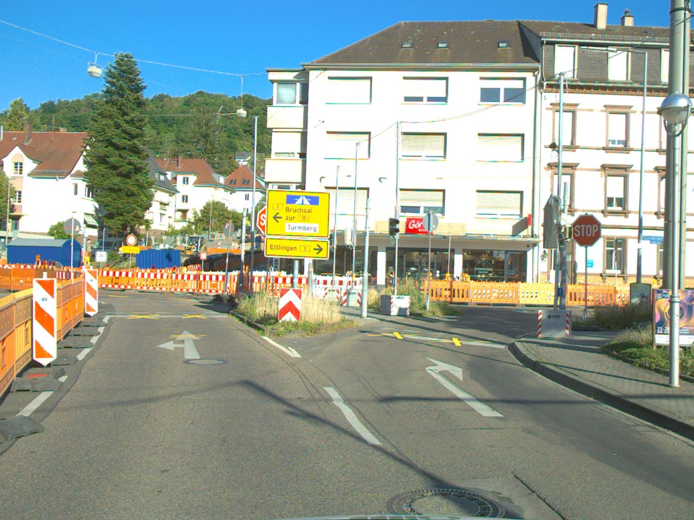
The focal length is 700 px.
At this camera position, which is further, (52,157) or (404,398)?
(52,157)

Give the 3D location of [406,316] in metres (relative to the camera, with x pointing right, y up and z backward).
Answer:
(1.90, -1.73, -22.44)

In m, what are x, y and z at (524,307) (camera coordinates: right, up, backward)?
(7.93, -2.01, -31.09)

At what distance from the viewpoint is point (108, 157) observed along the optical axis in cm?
7944

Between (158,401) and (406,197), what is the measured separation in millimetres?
31434

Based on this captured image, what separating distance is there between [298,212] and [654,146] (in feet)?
87.8

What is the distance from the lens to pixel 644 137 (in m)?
37.7

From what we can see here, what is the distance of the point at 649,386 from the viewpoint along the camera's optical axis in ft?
29.9

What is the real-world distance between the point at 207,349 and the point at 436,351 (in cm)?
437

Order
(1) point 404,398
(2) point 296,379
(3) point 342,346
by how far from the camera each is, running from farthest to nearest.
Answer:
1. (3) point 342,346
2. (2) point 296,379
3. (1) point 404,398

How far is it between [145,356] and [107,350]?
1.05 m

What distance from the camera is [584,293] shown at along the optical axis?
31775 mm

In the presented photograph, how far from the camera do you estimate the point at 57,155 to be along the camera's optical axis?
80698 mm

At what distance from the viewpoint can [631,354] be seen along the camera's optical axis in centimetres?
1185

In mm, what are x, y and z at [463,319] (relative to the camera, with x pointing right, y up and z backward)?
(3742, -1808, -22348)

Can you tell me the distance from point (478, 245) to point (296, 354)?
2680 cm

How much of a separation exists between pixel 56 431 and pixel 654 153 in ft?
123

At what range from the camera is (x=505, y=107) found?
125 feet

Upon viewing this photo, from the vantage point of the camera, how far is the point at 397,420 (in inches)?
286

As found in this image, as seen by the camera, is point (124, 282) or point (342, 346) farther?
point (124, 282)

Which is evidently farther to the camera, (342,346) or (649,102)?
(649,102)

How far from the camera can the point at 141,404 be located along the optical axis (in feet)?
26.6

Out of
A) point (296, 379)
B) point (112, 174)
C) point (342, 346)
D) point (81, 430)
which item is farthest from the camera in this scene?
point (112, 174)
